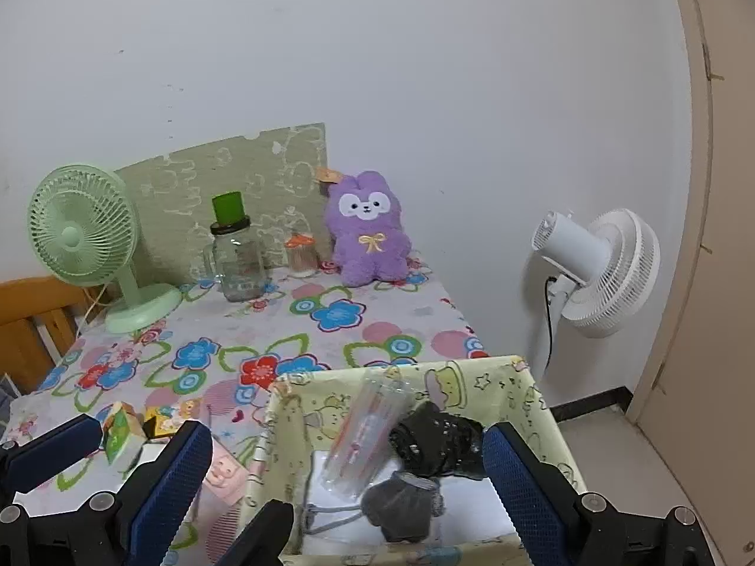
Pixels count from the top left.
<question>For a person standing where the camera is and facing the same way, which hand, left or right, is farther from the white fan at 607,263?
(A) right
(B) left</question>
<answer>(B)</answer>
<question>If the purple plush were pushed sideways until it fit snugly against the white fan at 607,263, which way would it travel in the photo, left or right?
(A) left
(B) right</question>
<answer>(B)</answer>
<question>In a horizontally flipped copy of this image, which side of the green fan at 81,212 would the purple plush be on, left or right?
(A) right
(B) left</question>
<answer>(B)</answer>
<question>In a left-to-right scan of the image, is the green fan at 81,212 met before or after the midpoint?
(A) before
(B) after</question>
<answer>(A)</answer>
